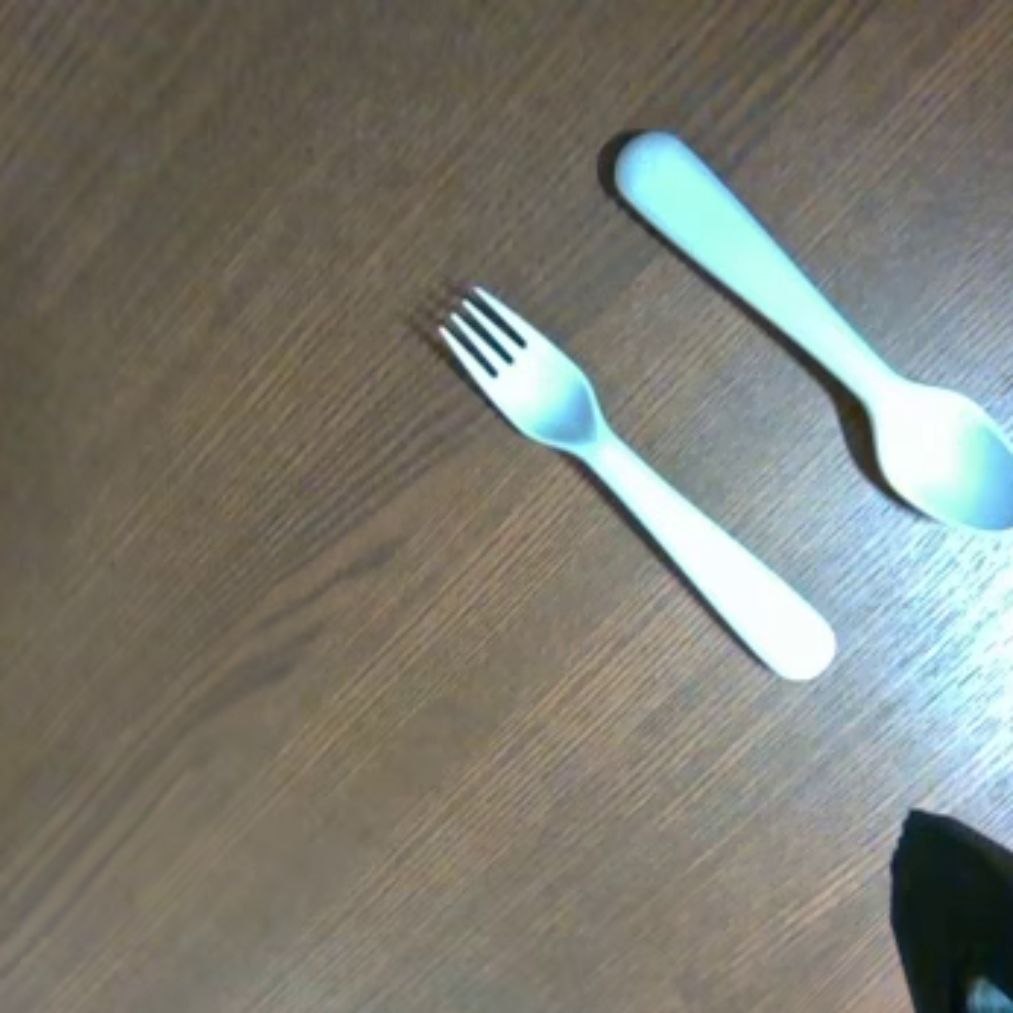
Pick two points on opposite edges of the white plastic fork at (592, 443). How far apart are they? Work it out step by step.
Physical size ≈ 16.1 cm
Edge pixels: (457, 308), (821, 672)
Size in pixels = sqrt((821 - 457)^2 + (672 - 308)^2) = 515 px
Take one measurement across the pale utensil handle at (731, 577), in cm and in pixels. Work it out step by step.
Physical size ≈ 10.0 cm
Edge pixels: (597, 444), (823, 669)
Size in pixels = sqrt((823 - 597)^2 + (669 - 444)^2) = 319 px
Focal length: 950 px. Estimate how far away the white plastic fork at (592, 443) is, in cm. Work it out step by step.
Depth = focal length * physical size / size in pixels = 950 * 16.1 / 515 = 29.7 cm
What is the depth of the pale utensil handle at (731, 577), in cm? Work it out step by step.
Depth = focal length * physical size / size in pixels = 950 * 10.0 / 319 = 29.8 cm
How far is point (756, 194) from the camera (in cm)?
28.3
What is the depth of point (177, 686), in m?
0.322
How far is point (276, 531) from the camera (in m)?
0.311
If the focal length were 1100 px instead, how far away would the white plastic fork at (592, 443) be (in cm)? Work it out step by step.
Depth = focal length * physical size / size in pixels = 1100 * 16.1 / 515 = 34.4 cm
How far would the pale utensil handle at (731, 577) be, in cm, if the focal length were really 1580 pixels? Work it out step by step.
Depth = focal length * physical size / size in pixels = 1580 * 10.0 / 319 = 49.5 cm
